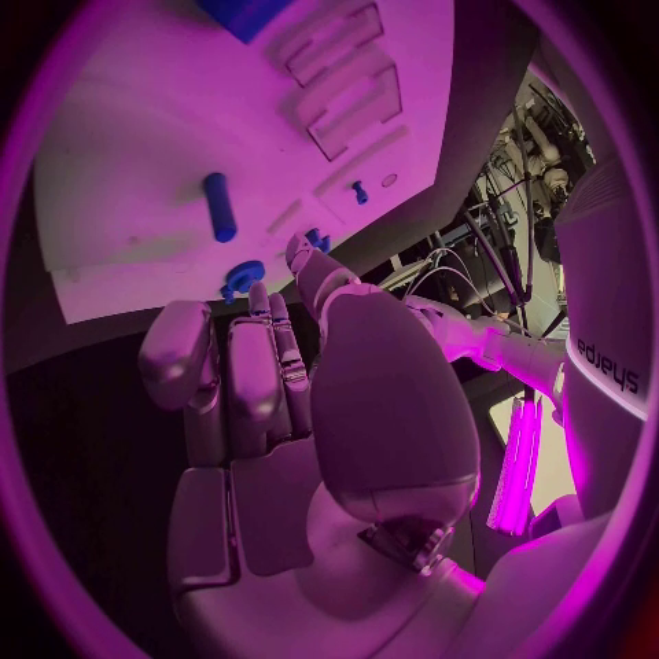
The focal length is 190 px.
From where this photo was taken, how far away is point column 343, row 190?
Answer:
approx. 0.19 m
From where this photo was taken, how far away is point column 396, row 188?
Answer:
approx. 0.23 m
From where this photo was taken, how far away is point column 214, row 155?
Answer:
approx. 0.09 m
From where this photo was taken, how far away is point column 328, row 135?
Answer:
approx. 0.10 m
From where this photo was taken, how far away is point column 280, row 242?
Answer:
approx. 0.24 m
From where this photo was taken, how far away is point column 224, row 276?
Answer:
approx. 0.24 m
